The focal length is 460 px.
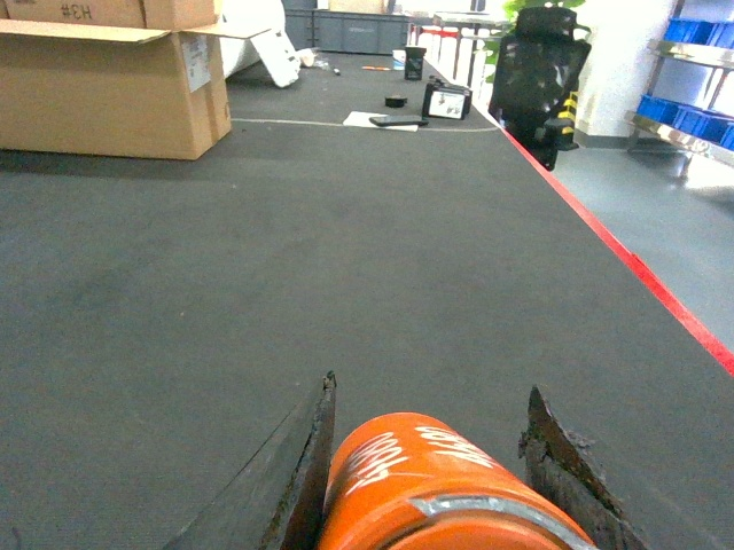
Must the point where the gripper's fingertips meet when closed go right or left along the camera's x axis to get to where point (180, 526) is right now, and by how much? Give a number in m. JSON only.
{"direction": "left", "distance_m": 0.153}

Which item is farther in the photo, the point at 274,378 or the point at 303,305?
the point at 303,305

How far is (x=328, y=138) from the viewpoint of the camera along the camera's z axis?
1.220 meters

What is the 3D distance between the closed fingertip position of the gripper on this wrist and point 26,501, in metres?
0.396

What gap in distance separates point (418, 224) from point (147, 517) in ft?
1.967

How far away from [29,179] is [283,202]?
1.652 feet

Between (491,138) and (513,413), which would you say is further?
(491,138)

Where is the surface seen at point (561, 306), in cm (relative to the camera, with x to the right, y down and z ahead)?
(25.1, 2.8, 61.9)

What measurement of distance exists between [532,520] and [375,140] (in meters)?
1.240

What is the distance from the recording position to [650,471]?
0.404m

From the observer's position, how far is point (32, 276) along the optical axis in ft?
1.995

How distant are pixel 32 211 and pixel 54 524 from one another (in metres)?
0.631

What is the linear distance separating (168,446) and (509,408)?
320 mm

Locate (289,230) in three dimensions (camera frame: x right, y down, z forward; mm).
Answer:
(-141, -91, 761)

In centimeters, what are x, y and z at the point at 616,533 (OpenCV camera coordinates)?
(3.3, 3.4, 6.3)

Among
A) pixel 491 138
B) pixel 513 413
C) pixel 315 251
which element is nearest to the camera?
pixel 513 413

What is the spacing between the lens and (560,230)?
2.690 feet

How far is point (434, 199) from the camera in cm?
90.8

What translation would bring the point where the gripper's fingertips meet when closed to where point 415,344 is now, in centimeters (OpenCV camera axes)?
(3.8, 4.5, 43.2)

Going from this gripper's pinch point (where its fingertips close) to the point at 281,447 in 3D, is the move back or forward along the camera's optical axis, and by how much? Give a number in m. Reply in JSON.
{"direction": "back", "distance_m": 0.026}

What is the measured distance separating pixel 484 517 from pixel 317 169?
3.308 ft

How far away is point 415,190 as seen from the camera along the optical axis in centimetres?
94.5

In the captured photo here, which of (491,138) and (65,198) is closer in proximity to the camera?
(65,198)

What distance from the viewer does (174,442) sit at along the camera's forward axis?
1.315 ft

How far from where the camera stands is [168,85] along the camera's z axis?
93.1 centimetres

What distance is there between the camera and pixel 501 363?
20.17 inches

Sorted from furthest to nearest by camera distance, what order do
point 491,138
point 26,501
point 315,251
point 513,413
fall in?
point 491,138
point 315,251
point 513,413
point 26,501
